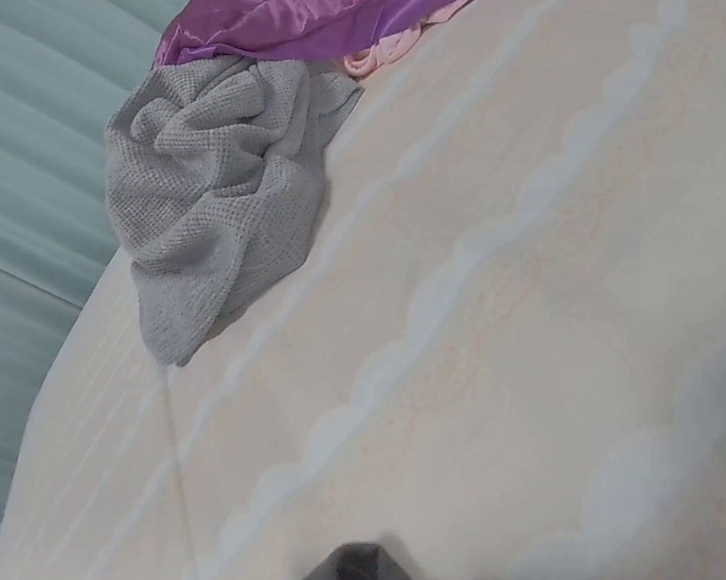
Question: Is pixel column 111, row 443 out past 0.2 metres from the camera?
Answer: yes

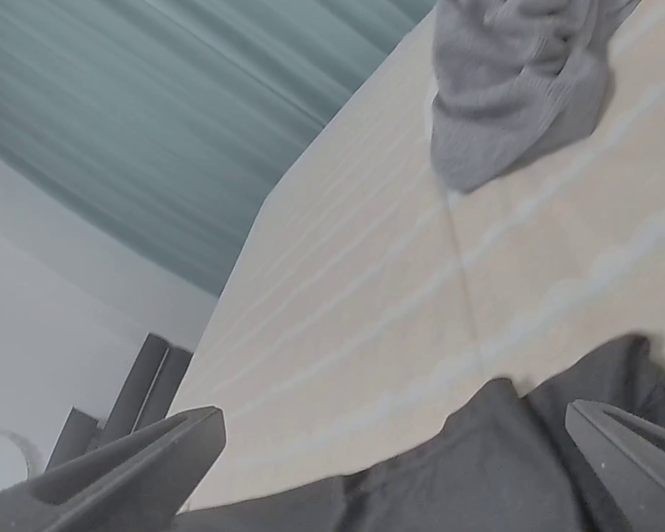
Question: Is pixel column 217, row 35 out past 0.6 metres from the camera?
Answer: yes

